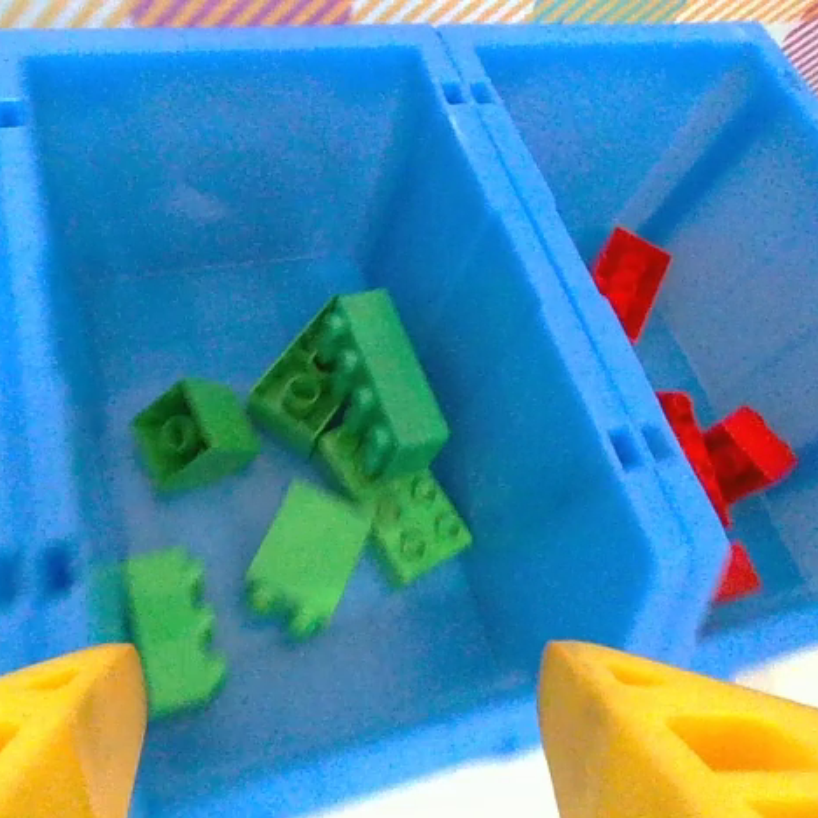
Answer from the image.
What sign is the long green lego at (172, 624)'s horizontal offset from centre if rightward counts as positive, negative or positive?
negative
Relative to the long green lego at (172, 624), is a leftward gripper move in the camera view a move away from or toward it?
toward
